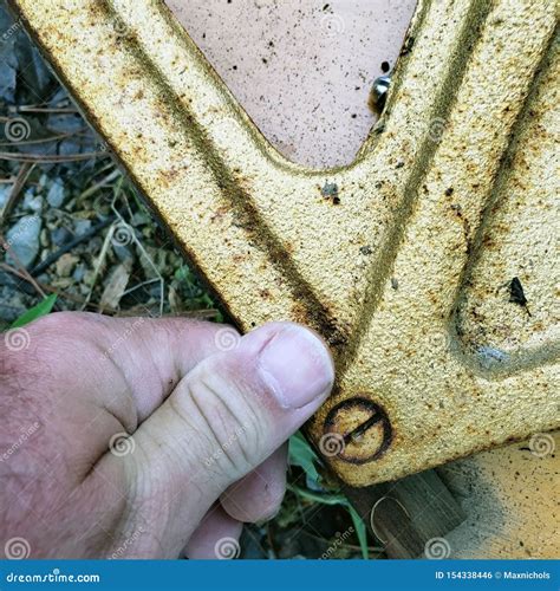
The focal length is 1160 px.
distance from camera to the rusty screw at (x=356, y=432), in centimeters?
Around 28.7 cm
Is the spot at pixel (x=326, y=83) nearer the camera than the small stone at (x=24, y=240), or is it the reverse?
The spot at pixel (x=326, y=83)
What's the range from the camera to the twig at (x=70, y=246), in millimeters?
Around 361 mm
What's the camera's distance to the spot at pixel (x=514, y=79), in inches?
Around 10.8 in
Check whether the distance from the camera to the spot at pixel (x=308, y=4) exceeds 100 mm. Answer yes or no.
Yes
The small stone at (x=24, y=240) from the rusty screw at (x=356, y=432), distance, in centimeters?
Around 13.3 cm
